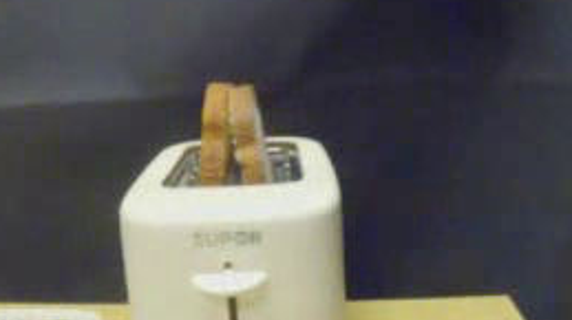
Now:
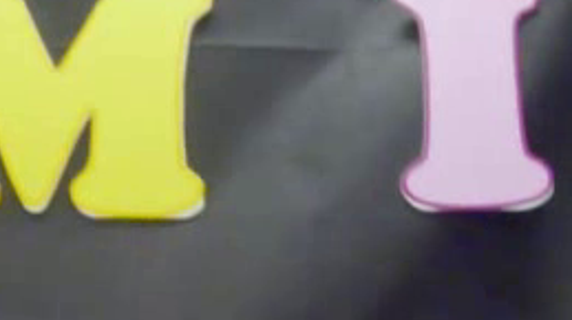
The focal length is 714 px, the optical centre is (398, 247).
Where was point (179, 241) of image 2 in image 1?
out of view
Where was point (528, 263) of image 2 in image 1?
out of view
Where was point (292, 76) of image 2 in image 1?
out of view
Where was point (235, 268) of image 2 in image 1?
out of view
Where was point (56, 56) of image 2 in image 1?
out of view
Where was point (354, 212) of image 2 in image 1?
out of view
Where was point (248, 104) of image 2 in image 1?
out of view
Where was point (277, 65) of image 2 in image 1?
out of view
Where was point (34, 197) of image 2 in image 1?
out of view
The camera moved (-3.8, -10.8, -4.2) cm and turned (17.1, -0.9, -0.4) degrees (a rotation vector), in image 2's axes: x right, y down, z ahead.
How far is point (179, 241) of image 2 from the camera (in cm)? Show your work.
Same point in image 1: out of view, so can't triangulate
Depth by eye ≈ 75.6 cm
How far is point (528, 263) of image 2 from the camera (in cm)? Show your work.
Same point in image 1: out of view, so can't triangulate
Depth by eye ≈ 80.8 cm
